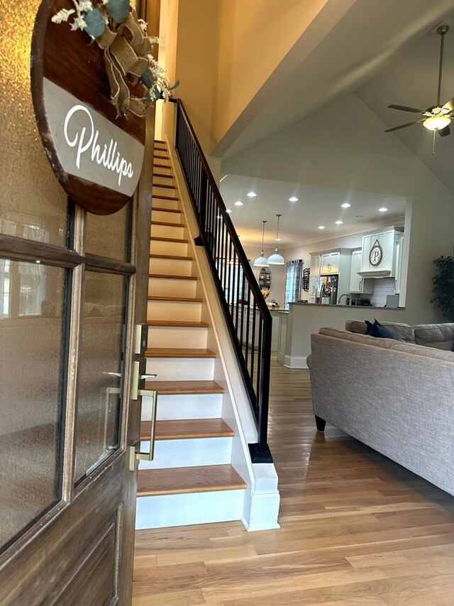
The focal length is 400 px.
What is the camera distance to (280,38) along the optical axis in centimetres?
296

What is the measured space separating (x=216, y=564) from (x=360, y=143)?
21.9ft

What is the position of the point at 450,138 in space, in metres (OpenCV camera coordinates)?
(3.56, -2.61, 6.29)

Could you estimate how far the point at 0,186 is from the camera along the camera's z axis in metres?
0.59

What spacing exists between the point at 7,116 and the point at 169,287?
114 inches

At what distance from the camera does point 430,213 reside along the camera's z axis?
709 cm

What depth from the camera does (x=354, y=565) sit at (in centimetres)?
187

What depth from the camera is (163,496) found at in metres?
2.03

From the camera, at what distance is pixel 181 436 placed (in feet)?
7.32

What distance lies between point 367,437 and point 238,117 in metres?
3.28

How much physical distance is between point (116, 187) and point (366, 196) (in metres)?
6.94

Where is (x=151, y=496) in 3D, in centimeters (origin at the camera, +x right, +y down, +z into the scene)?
(-38, 98, 201)

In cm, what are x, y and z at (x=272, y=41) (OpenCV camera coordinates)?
(36, -207, 314)

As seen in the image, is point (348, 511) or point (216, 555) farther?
point (348, 511)

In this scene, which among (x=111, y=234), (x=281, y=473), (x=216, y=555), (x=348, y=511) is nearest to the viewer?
(x=111, y=234)

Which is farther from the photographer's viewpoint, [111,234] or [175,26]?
[175,26]

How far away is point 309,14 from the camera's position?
2.50 meters

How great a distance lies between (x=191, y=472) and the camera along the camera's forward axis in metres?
2.23

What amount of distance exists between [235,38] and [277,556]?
4.92m

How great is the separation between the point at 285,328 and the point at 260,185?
8.51 ft

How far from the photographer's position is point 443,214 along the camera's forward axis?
7172 millimetres

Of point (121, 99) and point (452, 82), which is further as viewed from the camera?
point (452, 82)

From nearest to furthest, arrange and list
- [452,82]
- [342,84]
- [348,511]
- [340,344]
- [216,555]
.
[216,555] < [348,511] < [340,344] < [342,84] < [452,82]
